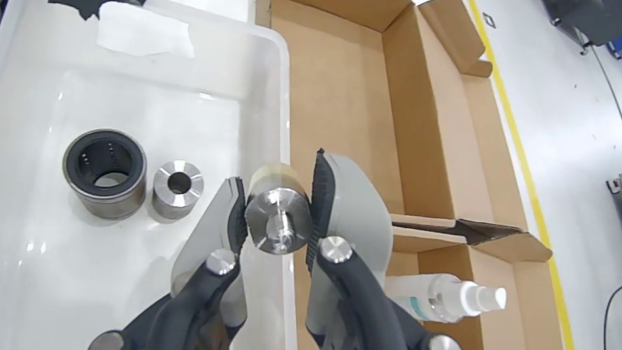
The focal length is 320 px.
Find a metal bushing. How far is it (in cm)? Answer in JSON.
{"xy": [177, 185], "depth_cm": 25.7}
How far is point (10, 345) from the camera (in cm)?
21.5
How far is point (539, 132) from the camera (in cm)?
193.9
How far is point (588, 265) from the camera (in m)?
1.754
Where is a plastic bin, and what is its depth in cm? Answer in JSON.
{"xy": [25, 277], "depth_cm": 23.1}
